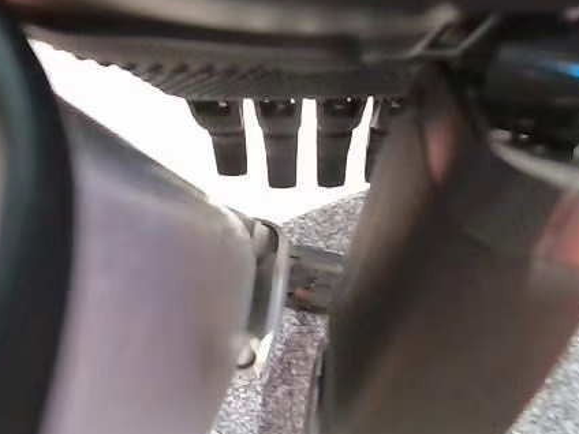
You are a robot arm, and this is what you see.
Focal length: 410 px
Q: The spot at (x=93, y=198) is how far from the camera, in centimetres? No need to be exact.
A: 8 cm or so.
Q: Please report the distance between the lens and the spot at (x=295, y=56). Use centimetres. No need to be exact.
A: That's 7 cm.
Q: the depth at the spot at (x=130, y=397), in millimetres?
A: Maybe 99 mm.
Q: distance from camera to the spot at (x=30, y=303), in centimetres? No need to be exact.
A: The spot at (x=30, y=303) sits about 7 cm away.
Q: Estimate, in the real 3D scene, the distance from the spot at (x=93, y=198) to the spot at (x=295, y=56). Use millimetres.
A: My estimate is 43 mm.
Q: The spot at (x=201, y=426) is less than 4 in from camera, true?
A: No.
